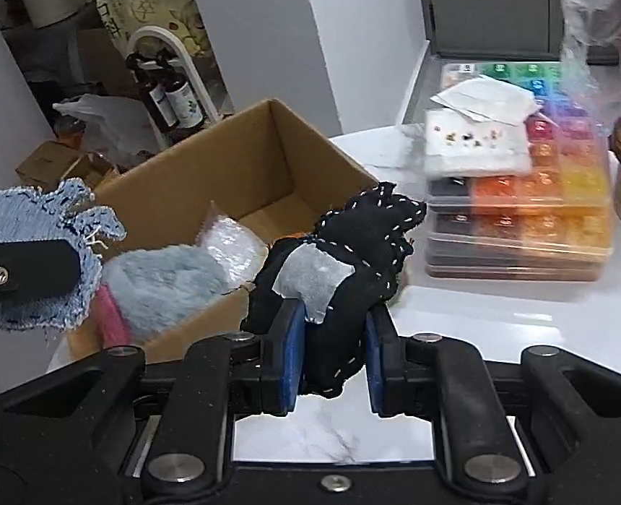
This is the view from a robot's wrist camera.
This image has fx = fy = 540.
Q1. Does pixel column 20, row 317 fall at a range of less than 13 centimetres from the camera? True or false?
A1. false

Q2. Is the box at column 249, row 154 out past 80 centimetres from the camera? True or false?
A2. false

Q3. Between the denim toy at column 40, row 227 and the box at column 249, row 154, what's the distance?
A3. 25.6 centimetres

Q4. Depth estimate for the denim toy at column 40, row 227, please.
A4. 18.2 centimetres

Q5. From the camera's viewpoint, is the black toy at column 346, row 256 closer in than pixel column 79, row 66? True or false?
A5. true

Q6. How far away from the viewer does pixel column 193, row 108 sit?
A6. 116.7 centimetres

